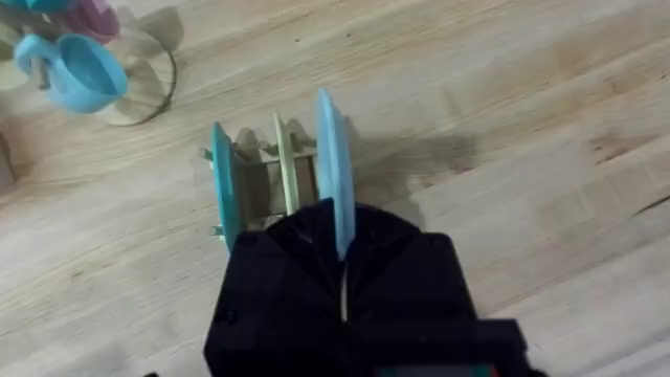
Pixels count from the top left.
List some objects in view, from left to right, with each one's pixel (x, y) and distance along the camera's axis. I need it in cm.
light blue cup: [83, 76], 28.1 cm
purple cup: [97, 20], 33.1 cm

